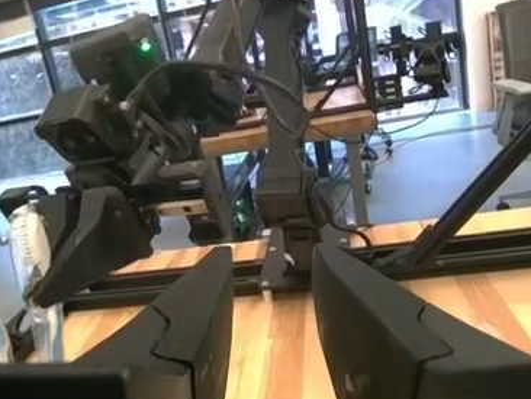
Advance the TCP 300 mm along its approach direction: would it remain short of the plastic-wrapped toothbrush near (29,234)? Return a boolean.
false
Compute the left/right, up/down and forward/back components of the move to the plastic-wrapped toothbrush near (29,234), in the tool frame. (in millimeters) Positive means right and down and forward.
[-131, 71, 151]
